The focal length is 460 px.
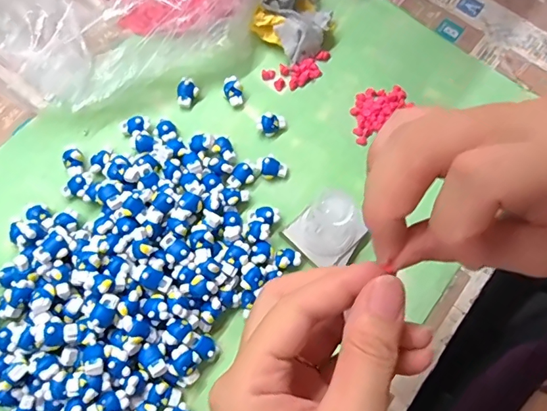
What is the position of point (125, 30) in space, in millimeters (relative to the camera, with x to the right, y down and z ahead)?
(-120, -142, 372)

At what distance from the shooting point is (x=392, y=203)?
0.157m

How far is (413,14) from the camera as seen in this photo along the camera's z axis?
1.269 feet

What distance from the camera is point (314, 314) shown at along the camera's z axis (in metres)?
0.173

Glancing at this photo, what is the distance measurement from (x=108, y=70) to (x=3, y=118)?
88 millimetres

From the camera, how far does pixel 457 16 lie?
0.389 metres

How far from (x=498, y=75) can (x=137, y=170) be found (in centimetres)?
29.0

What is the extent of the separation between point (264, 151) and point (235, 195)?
4.5 centimetres

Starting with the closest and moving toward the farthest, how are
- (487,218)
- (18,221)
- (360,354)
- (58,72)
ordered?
(487,218), (360,354), (18,221), (58,72)

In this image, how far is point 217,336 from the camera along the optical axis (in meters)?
0.289

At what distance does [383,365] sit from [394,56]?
280mm

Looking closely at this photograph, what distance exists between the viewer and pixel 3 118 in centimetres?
33.7

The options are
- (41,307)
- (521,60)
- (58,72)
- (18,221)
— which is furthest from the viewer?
(521,60)

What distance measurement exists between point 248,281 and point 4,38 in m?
0.250

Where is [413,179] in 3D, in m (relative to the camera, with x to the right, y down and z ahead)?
(0.047, -0.009, 0.154)

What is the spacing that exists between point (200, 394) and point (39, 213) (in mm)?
157

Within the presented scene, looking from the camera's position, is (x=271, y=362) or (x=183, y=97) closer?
(x=271, y=362)

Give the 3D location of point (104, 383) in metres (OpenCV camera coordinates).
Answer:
(-0.094, 0.100, 0.256)

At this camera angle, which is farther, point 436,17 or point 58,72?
point 436,17

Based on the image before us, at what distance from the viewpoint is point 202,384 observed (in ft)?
0.911

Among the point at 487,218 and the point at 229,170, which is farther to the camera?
the point at 229,170

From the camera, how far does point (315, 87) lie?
0.359m

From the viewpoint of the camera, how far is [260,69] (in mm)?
362
